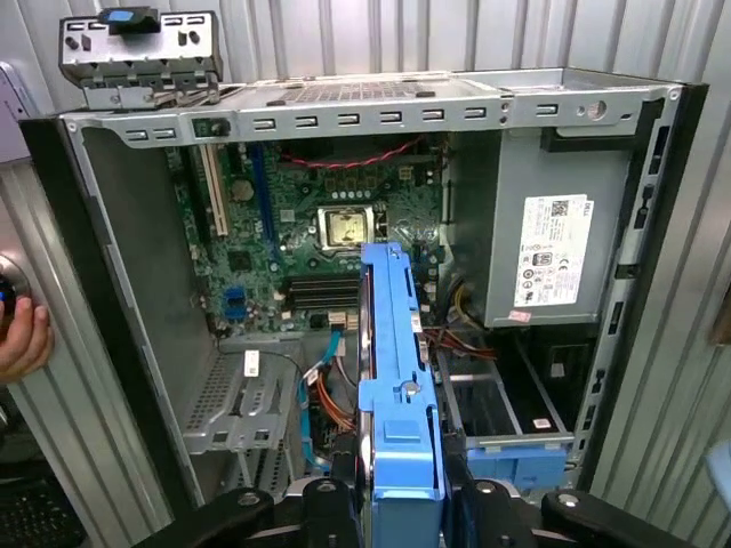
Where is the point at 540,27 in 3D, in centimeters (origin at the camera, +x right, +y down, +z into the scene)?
(14.4, -20.6, 36.6)

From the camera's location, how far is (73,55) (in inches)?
9.98

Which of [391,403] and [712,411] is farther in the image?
[712,411]

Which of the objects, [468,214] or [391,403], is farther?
[468,214]

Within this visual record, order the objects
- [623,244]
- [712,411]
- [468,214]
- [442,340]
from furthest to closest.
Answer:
[712,411] → [442,340] → [468,214] → [623,244]

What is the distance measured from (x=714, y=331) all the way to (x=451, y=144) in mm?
387

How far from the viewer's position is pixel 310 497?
10.4cm

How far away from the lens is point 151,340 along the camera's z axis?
33.6cm

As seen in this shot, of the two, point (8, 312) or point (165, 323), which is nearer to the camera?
point (165, 323)

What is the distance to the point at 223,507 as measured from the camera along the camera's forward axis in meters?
0.10

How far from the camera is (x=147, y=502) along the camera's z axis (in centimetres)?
65.1

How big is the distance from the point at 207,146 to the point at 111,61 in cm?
12.8

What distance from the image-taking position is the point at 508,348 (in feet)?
1.54

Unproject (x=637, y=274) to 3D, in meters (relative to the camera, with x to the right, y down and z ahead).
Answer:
(0.173, -0.003, 0.285)

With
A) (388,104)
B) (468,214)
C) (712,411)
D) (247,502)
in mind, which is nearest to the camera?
(247,502)

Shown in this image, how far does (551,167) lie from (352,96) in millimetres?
122

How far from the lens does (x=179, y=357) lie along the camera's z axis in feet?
1.32

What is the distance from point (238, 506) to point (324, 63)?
0.36 meters

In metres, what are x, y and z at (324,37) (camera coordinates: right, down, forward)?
(-0.033, -0.199, 0.367)

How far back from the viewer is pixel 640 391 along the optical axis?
556mm

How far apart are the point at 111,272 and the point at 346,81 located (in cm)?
21.6

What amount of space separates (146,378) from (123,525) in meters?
0.51

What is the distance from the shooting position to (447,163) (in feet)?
1.33
